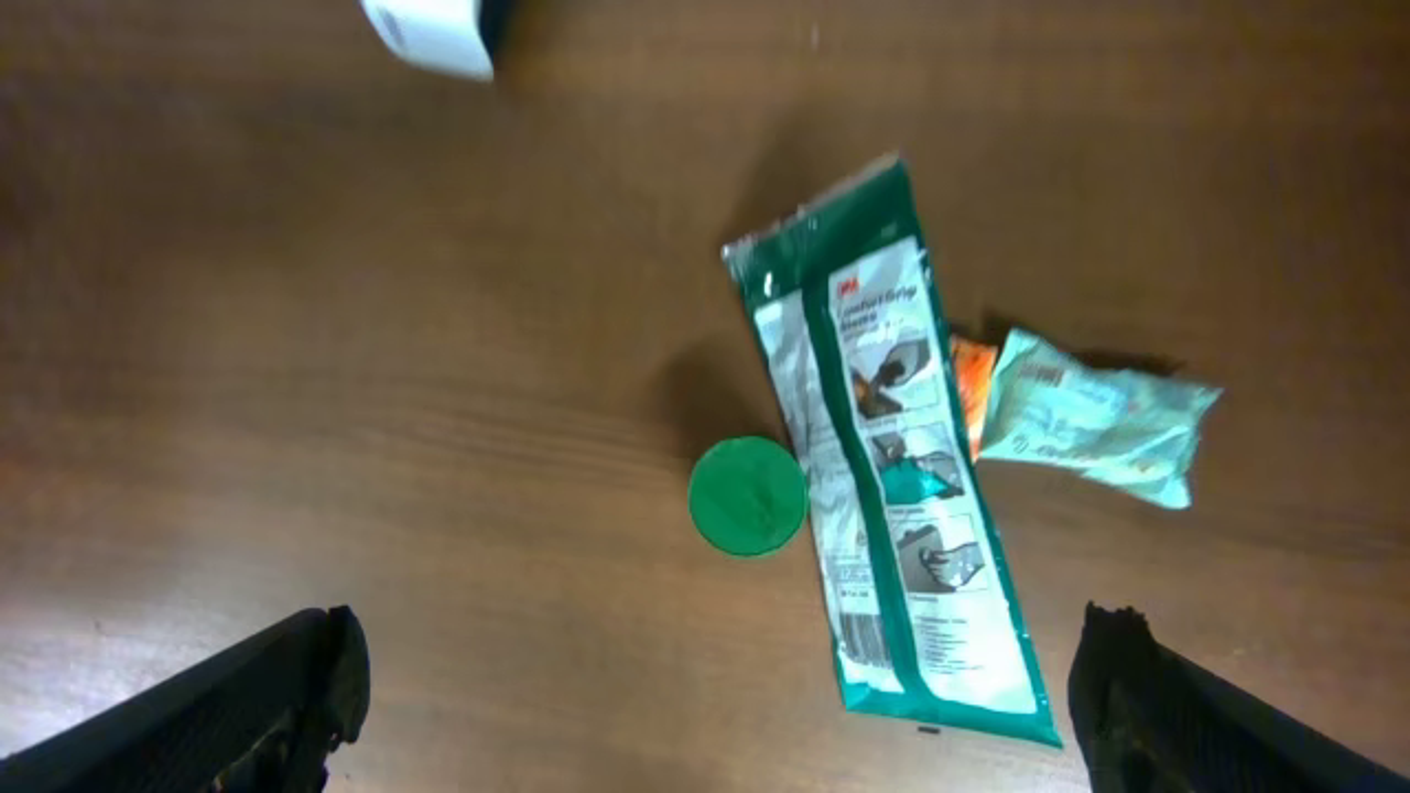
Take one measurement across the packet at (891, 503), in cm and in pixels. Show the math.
Actual size ≈ 29.8 cm
Edge pixels: (811, 205), (952, 726)
Size in the image = √((952 - 811)² + (726 - 205)²) = 540 px
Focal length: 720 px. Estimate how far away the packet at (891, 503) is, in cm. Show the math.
Depth = focal length · actual size / size in the image = 720 · 29.8 / 540 = 39.7 cm
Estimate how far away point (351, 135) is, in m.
0.542
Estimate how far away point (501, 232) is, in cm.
51.7
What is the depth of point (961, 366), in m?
0.442
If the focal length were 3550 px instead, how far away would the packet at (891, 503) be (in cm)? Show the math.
Depth = focal length · actual size / size in the image = 3550 · 29.8 / 540 = 195.9 cm
